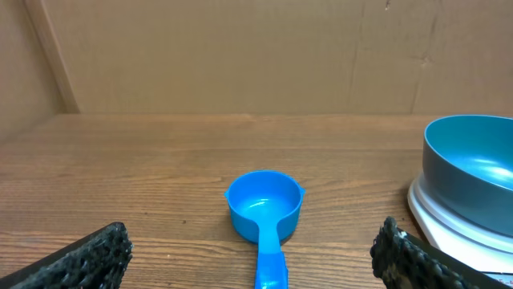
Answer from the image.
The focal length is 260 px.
Prompt: Is the scale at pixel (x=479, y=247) inside 10 cm of the manipulator's finger tips?
Response: no

Prompt: Do you know how far the fingertips are from the blue scoop at pixel (x=264, y=193)?
Response: 25.3 cm

